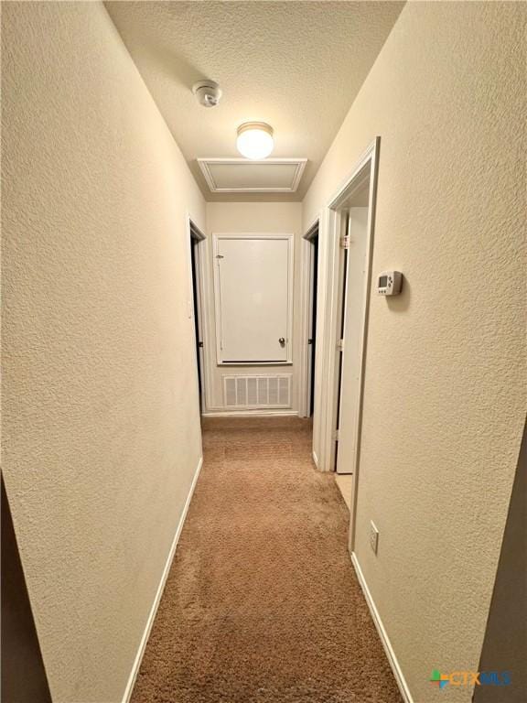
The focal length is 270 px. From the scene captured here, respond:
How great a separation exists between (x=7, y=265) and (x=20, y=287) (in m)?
0.05

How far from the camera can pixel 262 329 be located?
125 inches

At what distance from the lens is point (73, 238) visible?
73 centimetres

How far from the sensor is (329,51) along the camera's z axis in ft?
3.58

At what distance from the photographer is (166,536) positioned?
4.79 ft

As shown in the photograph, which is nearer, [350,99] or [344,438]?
[350,99]

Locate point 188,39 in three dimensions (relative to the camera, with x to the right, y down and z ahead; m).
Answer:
(-0.29, -1.19, 1.03)

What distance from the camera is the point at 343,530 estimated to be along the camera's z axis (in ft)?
5.65

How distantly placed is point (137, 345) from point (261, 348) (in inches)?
83.7

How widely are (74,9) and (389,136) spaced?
3.48ft

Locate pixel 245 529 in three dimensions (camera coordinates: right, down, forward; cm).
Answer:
(-11, 115, 173)

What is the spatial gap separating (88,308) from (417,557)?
1297mm

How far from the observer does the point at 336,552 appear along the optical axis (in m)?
1.57

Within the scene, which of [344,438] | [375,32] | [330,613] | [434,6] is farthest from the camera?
[344,438]

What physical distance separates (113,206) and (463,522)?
143cm

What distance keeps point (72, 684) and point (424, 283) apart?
4.84ft

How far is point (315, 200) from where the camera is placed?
229 centimetres

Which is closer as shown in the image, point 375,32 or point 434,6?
point 434,6

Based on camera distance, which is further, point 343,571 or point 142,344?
point 343,571

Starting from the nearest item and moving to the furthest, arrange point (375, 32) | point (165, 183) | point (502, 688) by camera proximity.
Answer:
1. point (502, 688)
2. point (375, 32)
3. point (165, 183)

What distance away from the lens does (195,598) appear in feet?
4.38

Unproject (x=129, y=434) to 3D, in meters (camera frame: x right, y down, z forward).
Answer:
(-0.52, 0.32, 1.04)

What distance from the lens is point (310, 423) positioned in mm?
3205
